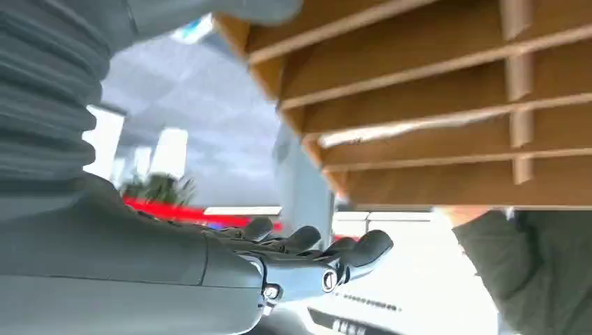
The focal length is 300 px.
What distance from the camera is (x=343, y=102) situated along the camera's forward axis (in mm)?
165

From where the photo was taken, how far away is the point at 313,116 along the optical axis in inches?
6.84

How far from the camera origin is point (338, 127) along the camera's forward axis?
0.530ft
